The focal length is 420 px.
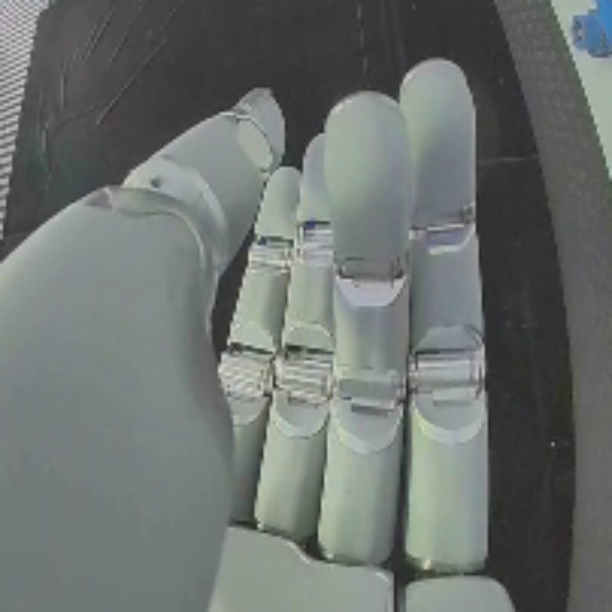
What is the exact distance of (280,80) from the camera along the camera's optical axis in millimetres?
835

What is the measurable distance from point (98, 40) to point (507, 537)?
134.1 centimetres

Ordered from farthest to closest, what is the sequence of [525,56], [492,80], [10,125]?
[10,125] > [492,80] > [525,56]

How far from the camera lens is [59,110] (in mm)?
969

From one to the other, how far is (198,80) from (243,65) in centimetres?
11.3

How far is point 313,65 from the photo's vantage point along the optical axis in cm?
82.6

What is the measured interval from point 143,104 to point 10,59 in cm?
72.4

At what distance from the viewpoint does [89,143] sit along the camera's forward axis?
0.917 metres

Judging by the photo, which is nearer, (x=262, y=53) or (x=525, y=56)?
(x=525, y=56)

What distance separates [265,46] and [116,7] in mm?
524

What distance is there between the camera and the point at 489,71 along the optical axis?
775 millimetres

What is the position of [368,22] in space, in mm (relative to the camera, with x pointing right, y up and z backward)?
(157, 476, -817)

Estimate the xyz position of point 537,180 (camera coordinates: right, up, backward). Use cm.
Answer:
(45.6, 18.2, -74.5)

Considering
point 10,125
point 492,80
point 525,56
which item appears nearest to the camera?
point 525,56

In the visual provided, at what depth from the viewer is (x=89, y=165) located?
2.973 feet

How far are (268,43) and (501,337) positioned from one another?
676mm

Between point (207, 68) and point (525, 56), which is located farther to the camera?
point (207, 68)

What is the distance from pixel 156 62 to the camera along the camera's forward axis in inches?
36.02

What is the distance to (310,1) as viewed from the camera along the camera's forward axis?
853mm

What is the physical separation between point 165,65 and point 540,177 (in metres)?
0.858

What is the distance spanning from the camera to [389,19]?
2.664 feet

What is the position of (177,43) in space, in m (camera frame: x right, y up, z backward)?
(-0.296, 0.529, -0.909)

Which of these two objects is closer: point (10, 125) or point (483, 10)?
point (483, 10)
